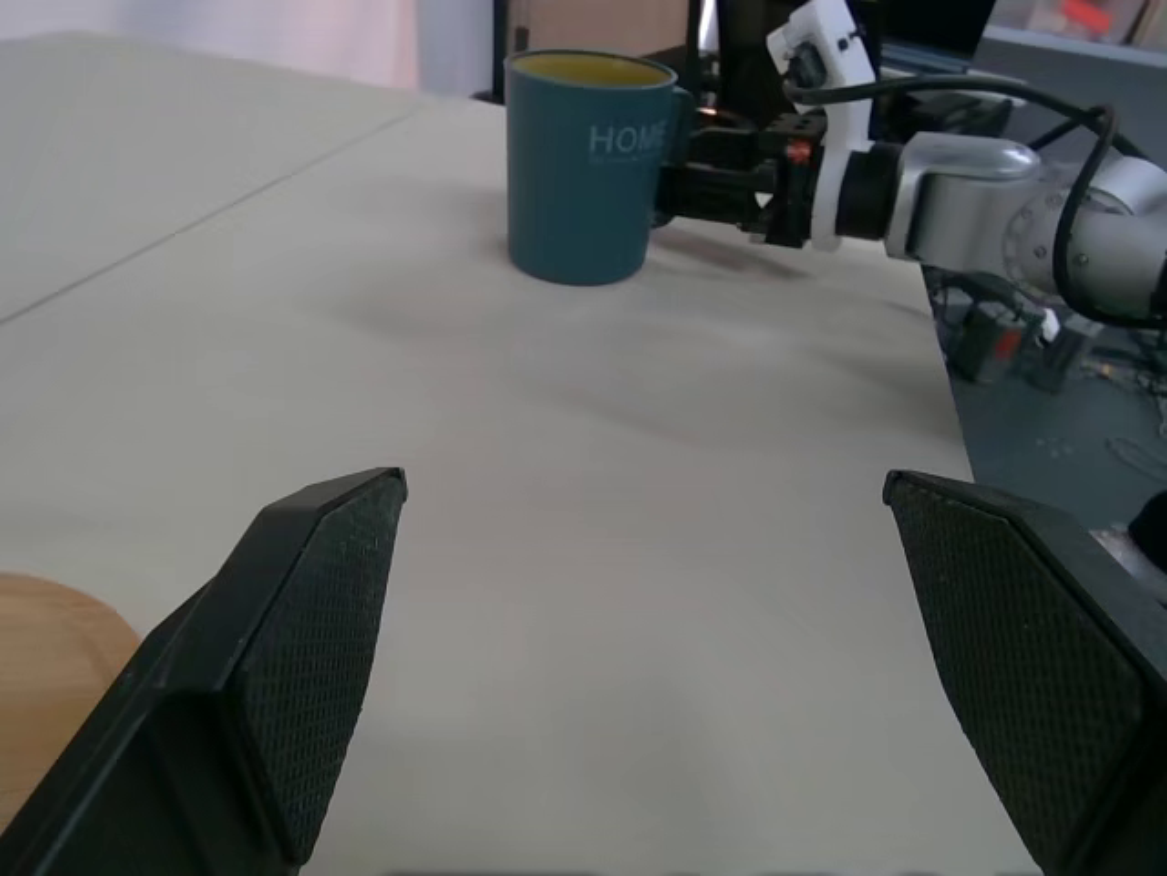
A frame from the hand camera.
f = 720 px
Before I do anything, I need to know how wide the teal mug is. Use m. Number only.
0.073
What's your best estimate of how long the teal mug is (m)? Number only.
0.120
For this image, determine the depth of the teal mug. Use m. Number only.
0.322
